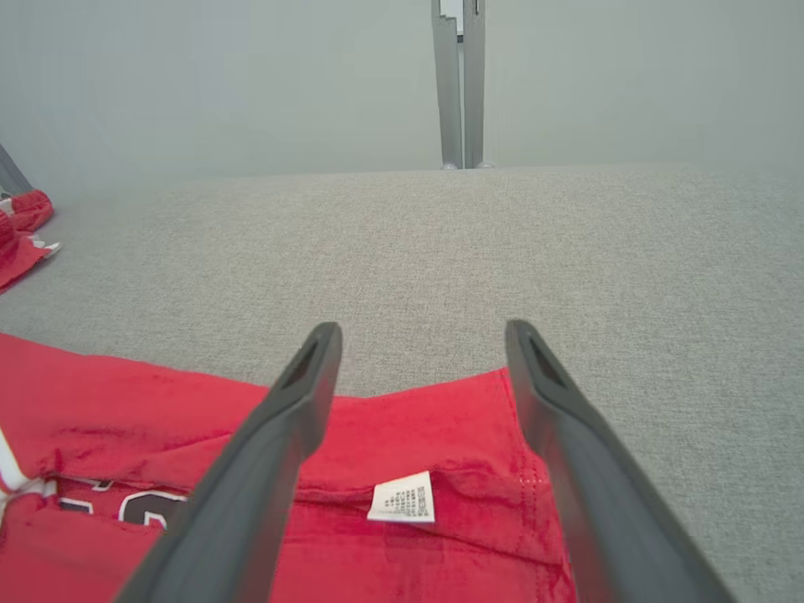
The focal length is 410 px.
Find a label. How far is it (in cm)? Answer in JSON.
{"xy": [399, 497], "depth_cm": 17.4}
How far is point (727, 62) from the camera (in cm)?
59.3
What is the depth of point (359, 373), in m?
0.259
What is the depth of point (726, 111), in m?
0.637
